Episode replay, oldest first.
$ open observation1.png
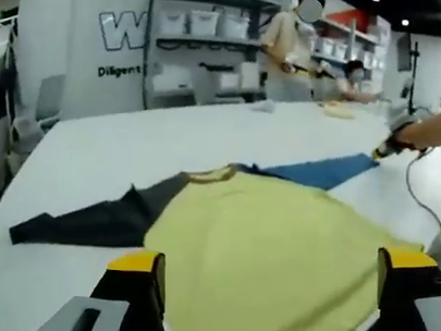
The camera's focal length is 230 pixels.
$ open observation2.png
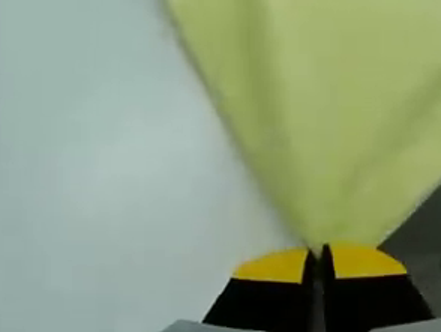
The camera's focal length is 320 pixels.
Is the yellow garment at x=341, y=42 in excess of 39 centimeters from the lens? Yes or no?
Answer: no
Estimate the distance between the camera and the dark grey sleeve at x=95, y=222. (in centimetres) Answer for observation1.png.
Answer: 33.5 centimeters
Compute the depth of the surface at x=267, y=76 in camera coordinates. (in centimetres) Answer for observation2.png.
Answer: 15.4 centimeters
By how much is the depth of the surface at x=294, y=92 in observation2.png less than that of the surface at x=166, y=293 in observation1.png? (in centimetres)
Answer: 9.0 centimeters
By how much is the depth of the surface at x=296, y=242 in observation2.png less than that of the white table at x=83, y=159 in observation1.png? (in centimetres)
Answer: 42.6 centimeters
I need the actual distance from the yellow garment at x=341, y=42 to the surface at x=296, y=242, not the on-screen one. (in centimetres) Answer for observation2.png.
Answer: 11.1 centimeters
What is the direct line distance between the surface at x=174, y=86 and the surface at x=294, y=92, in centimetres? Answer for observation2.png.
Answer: 6.1 centimeters
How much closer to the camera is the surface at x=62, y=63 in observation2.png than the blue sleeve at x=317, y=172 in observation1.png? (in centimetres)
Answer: 36.1 centimeters
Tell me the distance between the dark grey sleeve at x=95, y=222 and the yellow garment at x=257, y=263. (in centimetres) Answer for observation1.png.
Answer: 26.2 centimeters
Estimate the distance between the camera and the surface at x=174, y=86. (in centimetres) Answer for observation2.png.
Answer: 15.6 centimeters
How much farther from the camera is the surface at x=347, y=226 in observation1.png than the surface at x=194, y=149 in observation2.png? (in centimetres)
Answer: 18.4 centimeters
